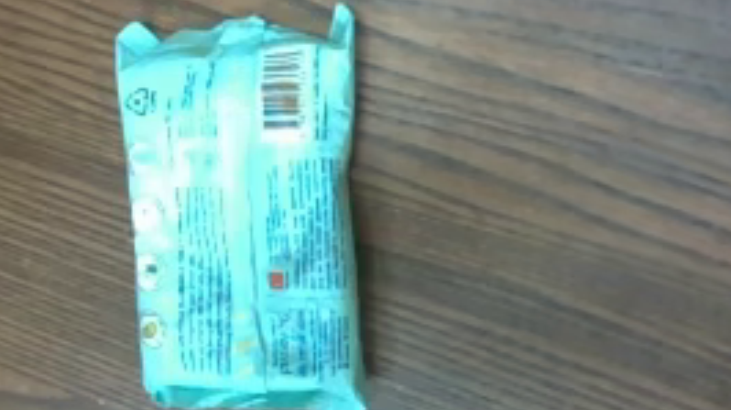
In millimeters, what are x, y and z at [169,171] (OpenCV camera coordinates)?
(-63, -11, 280)

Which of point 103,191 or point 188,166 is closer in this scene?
point 188,166

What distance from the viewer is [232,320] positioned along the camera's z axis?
0.923ft

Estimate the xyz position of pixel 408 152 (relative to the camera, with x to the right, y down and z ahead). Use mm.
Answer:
(12, -16, 291)

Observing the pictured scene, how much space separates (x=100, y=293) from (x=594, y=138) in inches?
6.88

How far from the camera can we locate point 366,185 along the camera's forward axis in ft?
0.967

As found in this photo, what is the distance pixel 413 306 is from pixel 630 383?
0.070 m

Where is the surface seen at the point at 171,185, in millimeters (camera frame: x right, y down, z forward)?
(-62, -6, 280)

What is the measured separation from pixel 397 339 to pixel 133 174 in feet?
0.337

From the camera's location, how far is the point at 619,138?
0.923 feet

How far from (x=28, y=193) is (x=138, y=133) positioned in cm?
6.4

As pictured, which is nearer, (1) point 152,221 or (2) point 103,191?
(1) point 152,221

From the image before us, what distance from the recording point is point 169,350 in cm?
28.6

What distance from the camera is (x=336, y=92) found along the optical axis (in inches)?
10.68

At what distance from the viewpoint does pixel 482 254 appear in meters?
0.292

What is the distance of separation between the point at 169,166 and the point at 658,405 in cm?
16.9

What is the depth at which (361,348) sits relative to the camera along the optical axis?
302mm

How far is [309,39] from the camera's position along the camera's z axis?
0.912 feet

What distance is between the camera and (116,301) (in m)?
0.314

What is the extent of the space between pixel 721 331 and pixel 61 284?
0.720ft
